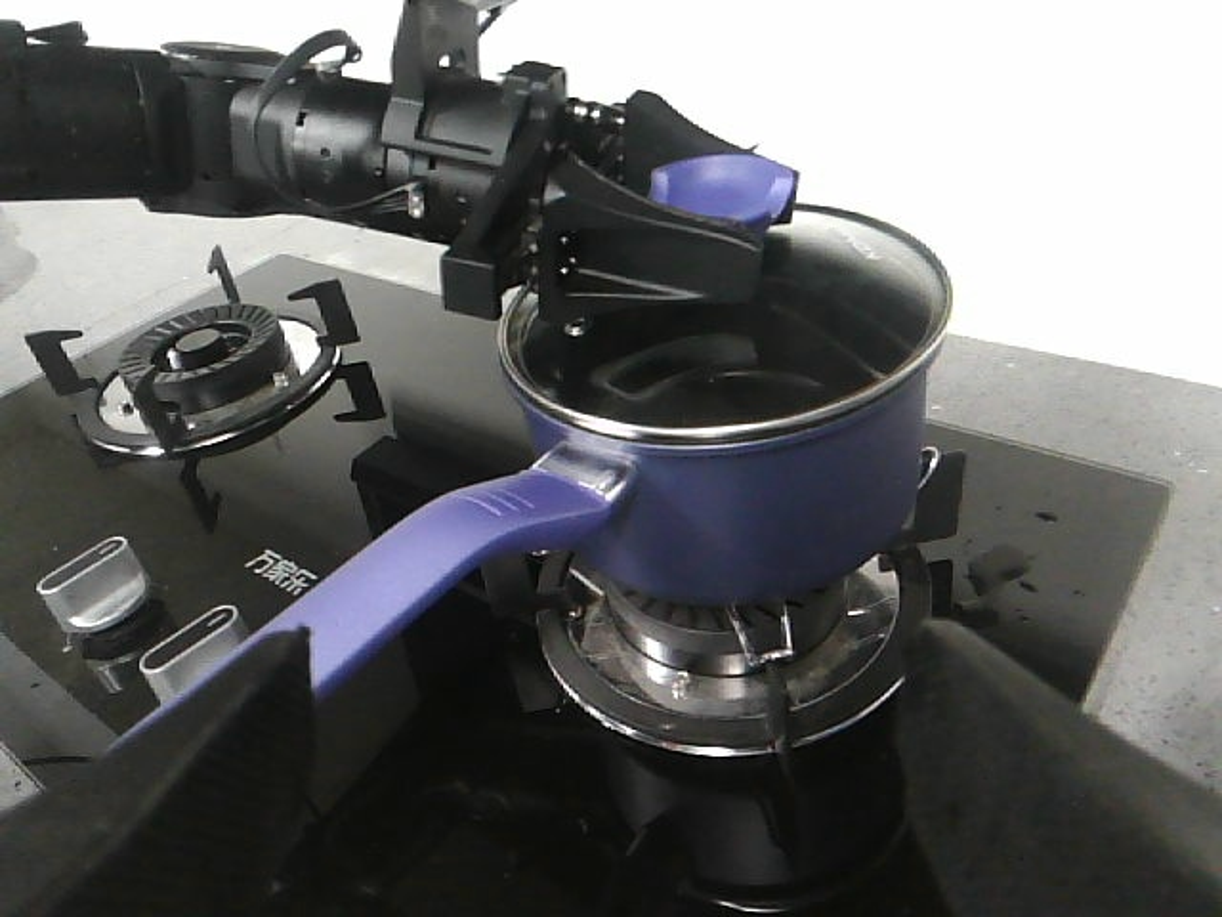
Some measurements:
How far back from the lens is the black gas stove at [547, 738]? 400 mm
